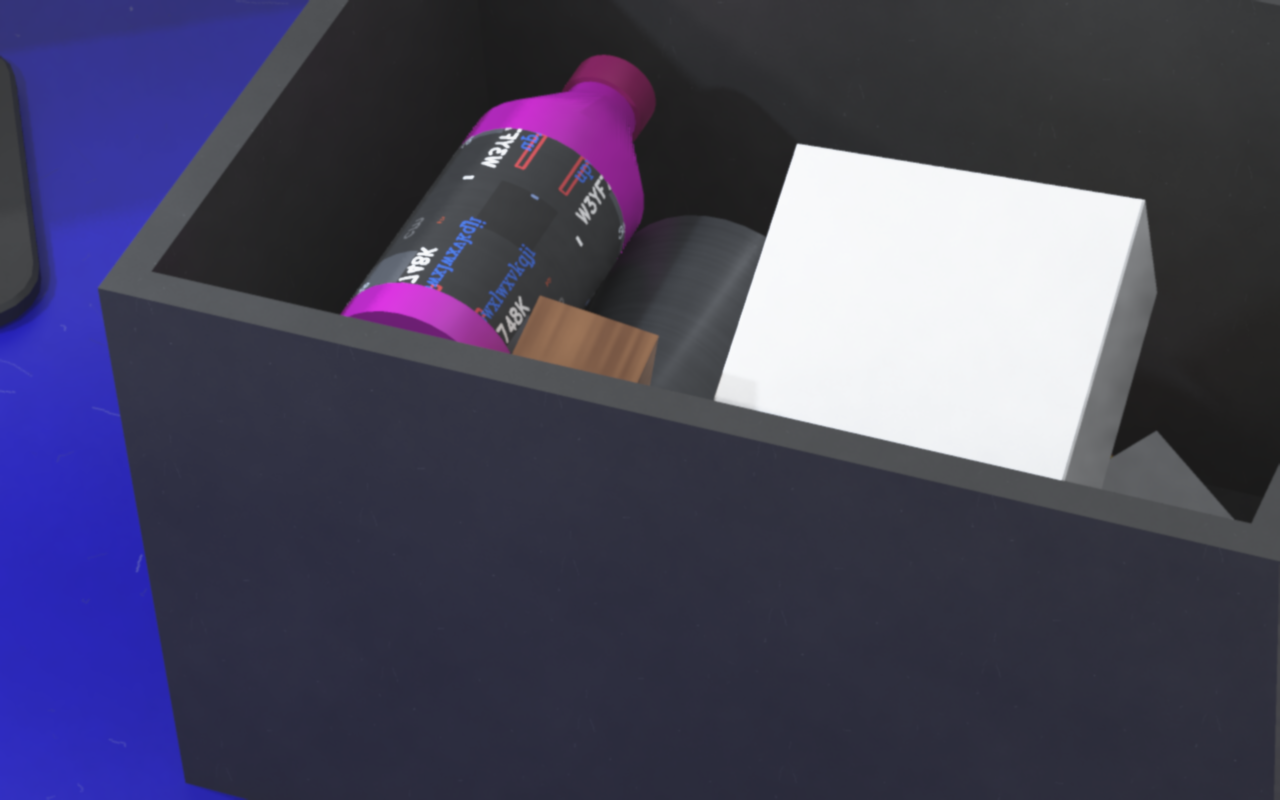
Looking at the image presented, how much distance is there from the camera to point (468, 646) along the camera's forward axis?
5.352ft

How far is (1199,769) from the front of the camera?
153.5cm

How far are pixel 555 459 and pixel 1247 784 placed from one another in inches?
9.03

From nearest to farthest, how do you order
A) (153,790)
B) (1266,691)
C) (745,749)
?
(1266,691), (745,749), (153,790)

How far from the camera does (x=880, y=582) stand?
1.537 meters

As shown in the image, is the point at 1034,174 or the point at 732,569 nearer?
the point at 732,569

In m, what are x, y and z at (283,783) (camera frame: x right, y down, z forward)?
(-0.119, 0.128, 1.715)

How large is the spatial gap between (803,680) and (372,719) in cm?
16.8

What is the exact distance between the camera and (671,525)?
1557 mm

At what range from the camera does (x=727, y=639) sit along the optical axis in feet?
5.186

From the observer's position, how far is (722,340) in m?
1.669

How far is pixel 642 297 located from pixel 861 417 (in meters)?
0.107

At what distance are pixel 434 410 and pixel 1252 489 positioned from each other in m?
0.365

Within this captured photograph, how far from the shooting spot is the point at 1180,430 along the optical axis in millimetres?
1797

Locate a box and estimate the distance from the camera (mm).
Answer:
(948,312), 1621 mm

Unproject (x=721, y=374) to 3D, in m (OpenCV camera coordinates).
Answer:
(0.026, -0.008, 1.663)

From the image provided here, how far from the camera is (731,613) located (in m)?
1.572

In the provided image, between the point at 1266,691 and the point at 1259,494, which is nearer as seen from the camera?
the point at 1266,691
